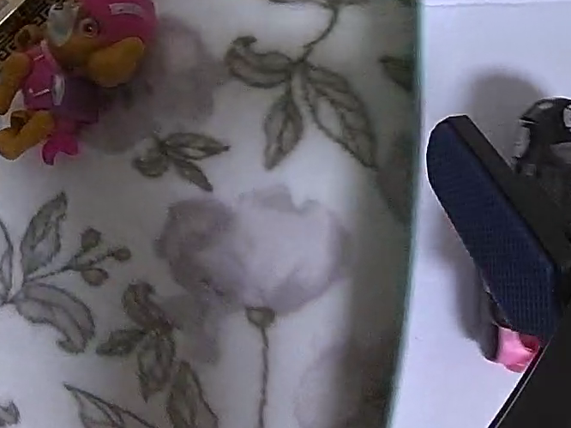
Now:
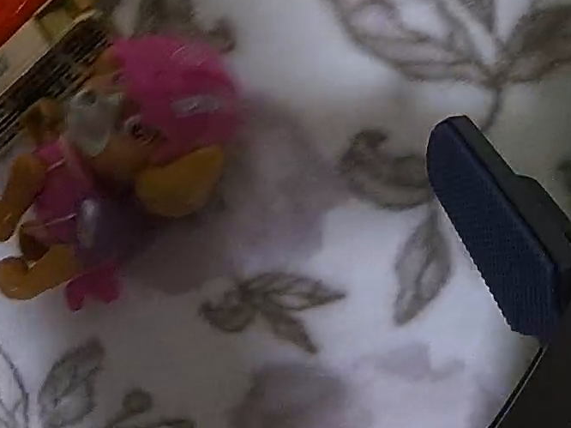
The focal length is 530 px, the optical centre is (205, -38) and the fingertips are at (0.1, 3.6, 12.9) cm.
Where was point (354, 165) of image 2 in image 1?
[234, 58]
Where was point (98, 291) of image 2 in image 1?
[64, 148]
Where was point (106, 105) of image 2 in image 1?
[70, 12]
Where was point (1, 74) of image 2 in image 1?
[1, 8]
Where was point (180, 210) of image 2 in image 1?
[116, 80]
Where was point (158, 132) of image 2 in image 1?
[101, 28]
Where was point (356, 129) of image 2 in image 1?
[235, 36]
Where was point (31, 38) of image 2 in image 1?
out of view
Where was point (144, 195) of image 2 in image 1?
[93, 68]
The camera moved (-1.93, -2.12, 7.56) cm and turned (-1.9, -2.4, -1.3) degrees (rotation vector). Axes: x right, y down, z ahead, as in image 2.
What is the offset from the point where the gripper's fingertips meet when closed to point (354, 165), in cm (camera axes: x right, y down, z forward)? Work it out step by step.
In image 1: (234, 58)
Lens distortion: too large to triangulate
Estimated depth: about 12.3 cm
Right of the camera: about 3.8 cm
Down from the camera: about 5.1 cm
Offset = (right, down, depth) - fingertips = (3.8, 5.1, 12.3) - (0.1, 3.6, 12.9) = (3.7, 1.5, -0.6) cm
If I closed now, would that point be between the fingertips? maybe
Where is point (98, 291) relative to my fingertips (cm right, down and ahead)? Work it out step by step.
In image 1: (64, 148)
Lens distortion: too large to triangulate
Estimated depth: about 11.2 cm
Right of the camera: about -2.7 cm
Down from the camera: about 8.2 cm
Offset = (right, down, depth) - fingertips = (-2.7, 8.2, 11.2) - (0.1, 3.6, 12.9) = (-2.8, 4.6, -1.7) cm
If I closed now, would that point be between the fingertips? no
